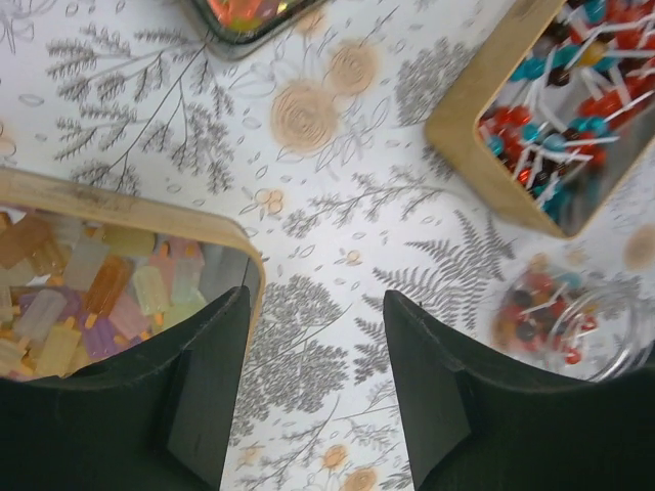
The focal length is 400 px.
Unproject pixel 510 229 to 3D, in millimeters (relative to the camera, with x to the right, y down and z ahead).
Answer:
(144, -15, 302)

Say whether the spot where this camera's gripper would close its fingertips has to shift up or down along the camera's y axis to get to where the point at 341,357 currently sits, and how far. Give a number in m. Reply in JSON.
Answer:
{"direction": "down", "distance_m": 0.059}

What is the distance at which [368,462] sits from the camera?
322mm

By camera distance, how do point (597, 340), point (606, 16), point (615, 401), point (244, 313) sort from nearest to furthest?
point (615, 401) < point (244, 313) < point (606, 16) < point (597, 340)

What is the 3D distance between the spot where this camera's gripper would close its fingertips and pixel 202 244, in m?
0.10

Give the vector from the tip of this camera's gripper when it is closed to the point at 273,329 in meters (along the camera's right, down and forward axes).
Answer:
(-0.029, 0.035, 0.115)

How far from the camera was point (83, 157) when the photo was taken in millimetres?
206

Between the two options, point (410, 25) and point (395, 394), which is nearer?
point (410, 25)

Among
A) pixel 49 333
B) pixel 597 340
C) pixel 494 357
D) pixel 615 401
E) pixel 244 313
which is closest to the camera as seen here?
pixel 615 401

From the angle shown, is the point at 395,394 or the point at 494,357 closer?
the point at 494,357

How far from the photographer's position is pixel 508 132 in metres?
0.27

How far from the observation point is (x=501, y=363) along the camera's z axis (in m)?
0.08

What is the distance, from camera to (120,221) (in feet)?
0.55

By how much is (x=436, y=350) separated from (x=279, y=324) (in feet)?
0.61

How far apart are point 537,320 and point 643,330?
0.17 m

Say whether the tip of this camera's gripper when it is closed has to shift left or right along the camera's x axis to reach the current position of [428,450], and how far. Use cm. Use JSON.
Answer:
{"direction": "right", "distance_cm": 2.5}

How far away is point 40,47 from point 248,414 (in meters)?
0.24

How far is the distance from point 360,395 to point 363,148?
180 mm

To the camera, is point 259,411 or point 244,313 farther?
point 259,411

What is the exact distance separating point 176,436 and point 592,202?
28.7 cm

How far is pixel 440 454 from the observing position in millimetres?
80

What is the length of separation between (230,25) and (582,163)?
264mm

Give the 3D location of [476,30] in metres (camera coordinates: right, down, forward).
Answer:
(0.099, -0.139, 0.251)

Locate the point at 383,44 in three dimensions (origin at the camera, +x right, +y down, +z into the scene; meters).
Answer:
(0.038, -0.121, 0.236)

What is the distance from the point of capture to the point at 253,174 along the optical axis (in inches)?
9.21

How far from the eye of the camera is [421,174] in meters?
0.27

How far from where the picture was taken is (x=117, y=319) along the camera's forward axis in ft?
0.72
